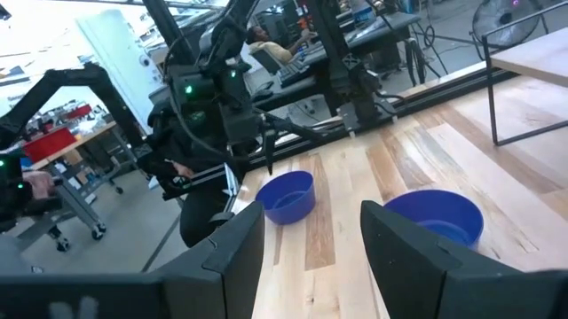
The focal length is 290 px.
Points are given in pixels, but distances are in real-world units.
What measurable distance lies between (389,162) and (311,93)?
2.307 feet

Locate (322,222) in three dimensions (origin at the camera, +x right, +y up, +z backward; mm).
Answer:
(62, -101, -475)

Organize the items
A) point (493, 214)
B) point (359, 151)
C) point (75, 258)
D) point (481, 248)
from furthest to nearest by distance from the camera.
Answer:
point (75, 258)
point (359, 151)
point (493, 214)
point (481, 248)

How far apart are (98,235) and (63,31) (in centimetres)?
251.1

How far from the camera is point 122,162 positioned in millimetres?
3853

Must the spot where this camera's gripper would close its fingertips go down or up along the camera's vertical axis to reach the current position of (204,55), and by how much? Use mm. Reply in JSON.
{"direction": "up", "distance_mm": 193}

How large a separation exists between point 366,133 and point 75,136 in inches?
141.99

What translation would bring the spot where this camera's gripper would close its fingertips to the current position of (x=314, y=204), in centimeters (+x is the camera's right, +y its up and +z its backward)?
(4.3, -5.9, -41.3)

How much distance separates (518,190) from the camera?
0.365 m

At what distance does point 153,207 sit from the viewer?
125.44 inches

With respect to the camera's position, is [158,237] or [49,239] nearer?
[158,237]

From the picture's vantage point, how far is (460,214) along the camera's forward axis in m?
0.342

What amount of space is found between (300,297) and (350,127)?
1.477 feet

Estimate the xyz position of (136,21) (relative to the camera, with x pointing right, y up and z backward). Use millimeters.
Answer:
(-1890, 1778, -3637)

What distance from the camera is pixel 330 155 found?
672 millimetres

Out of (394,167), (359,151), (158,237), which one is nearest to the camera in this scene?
(394,167)

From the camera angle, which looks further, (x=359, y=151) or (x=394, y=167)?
(x=359, y=151)

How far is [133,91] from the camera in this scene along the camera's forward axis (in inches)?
144.80

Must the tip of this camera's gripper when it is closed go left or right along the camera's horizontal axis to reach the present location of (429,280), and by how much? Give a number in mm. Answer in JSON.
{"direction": "right", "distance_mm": 22}

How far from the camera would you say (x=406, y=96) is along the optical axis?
0.743 meters

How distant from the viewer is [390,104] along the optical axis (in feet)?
2.382

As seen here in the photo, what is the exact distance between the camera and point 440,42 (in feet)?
11.801

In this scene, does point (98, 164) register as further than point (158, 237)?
Yes

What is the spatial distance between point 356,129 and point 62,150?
3327 millimetres

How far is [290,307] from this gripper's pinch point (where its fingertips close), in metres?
0.297

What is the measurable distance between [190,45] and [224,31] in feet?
0.784

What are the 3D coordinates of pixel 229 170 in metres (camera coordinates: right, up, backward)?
(-0.141, -0.023, -0.732)
